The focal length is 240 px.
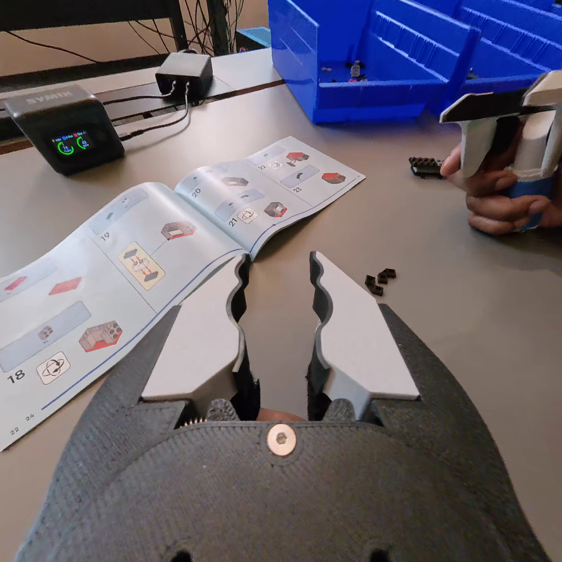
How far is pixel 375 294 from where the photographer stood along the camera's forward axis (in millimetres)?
202

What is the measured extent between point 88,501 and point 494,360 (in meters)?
0.238

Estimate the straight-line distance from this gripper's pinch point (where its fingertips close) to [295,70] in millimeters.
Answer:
385

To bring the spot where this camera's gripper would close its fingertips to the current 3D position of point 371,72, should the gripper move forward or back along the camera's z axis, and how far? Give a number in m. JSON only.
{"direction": "forward", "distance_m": 0.324}

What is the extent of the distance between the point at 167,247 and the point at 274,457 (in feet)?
0.583

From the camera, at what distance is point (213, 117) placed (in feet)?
1.154

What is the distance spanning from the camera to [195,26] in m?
1.627

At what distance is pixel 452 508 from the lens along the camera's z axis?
4.1 centimetres

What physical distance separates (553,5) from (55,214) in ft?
3.322

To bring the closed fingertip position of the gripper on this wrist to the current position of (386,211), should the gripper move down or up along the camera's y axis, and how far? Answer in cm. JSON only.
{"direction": "up", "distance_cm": 6.1}

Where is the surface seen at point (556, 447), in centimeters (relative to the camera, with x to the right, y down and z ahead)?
(17.4, 10.5, 14.9)

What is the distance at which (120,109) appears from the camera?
348mm

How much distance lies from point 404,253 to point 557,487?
179 mm

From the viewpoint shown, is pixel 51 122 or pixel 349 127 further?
pixel 349 127

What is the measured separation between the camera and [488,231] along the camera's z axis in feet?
0.771

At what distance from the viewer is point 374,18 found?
446 mm

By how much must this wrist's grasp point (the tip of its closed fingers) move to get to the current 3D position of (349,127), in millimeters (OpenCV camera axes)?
(104, -218, 207)

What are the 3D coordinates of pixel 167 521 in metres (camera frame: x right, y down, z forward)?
(-0.019, 0.041, 0.040)

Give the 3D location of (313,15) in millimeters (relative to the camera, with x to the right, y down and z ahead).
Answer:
(63, -505, 449)

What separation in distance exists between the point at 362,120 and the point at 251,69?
26.6cm

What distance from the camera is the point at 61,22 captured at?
131.2 cm

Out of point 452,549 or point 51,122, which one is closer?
point 452,549

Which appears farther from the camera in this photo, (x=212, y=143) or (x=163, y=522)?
(x=212, y=143)

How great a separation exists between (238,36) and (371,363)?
2.371 meters

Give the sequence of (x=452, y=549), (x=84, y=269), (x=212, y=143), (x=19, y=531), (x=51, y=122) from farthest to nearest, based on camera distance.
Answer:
(x=212, y=143) > (x=51, y=122) > (x=84, y=269) > (x=19, y=531) > (x=452, y=549)

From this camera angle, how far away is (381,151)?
1.075 feet

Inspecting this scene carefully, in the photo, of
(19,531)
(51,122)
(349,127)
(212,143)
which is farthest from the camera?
(349,127)
